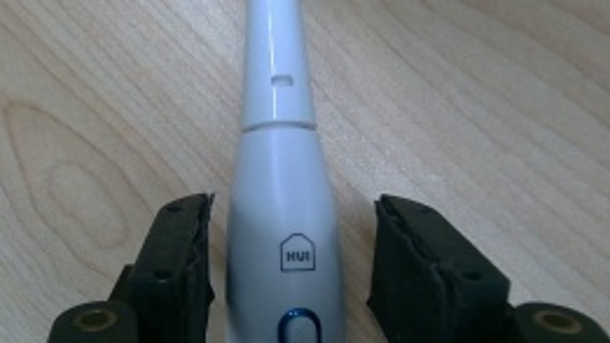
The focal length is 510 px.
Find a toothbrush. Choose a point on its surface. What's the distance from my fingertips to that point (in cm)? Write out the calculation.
Where the fingertips would meet: at (289, 232), depth ~ 11.2 cm
Toothbrush: at (286, 337), depth ~ 8.2 cm
Forward = object depth - fingertip depth = 8.2 - 11.2 = -3.0 cm
Right of the fingertips ~ -0.3 cm
Down from the fingertips ~ 1.5 cm
Straight-line distance = sqrt(forward**2 + right**2 + down**2) = sqrt((-3.0)**2 + (-0.3)**2 + 1.5**2) = 3.4 cm
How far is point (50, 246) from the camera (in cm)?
12.2
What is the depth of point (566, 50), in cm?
11.4
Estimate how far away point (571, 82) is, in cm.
11.4
